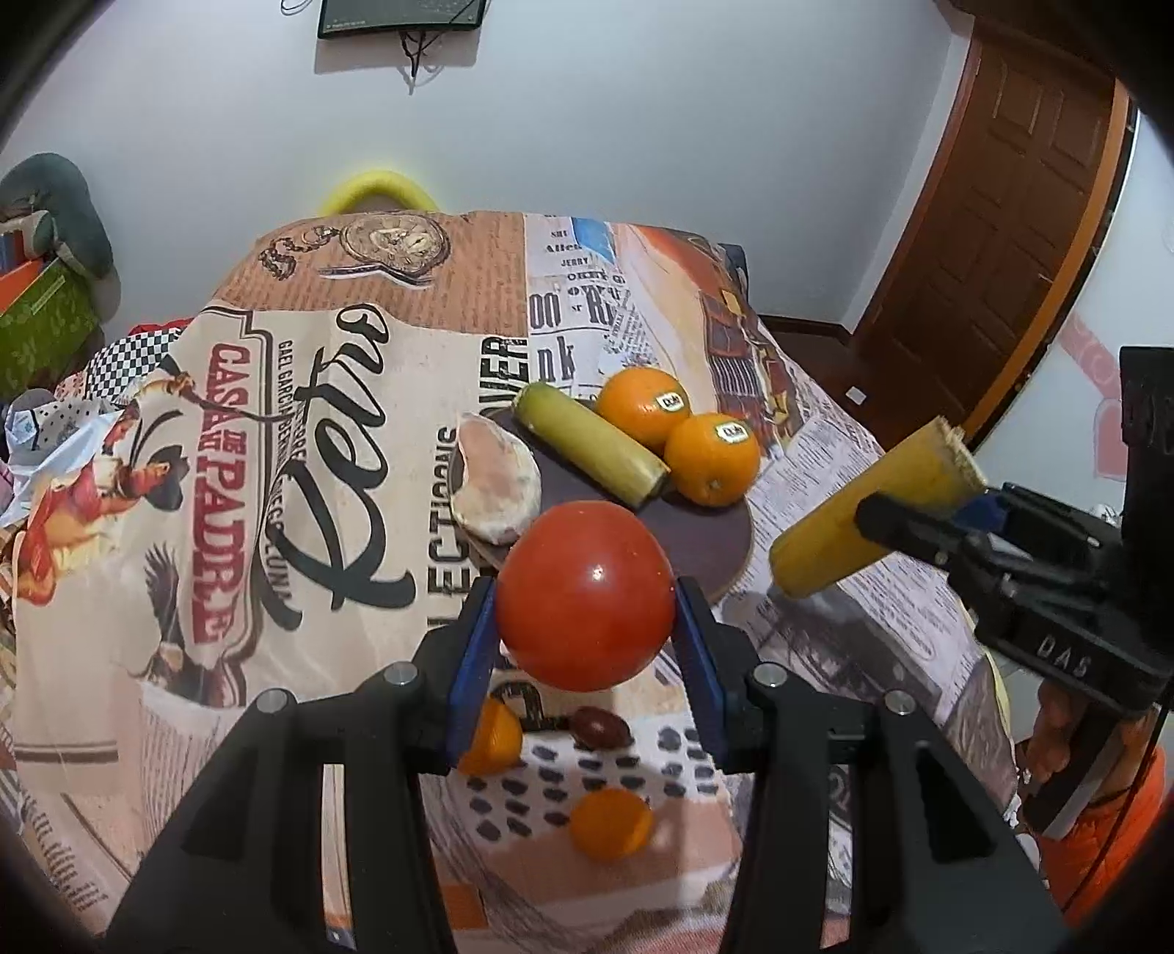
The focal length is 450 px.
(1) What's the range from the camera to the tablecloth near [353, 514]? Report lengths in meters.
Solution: 0.237 m
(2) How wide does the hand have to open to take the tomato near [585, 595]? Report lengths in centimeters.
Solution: 4.4 cm
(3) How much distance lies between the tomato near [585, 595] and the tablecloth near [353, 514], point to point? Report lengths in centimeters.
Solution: 19.6 cm
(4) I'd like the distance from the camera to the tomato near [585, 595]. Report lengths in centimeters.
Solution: 9.7 cm
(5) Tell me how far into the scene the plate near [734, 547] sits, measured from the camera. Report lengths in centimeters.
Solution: 26.5 cm
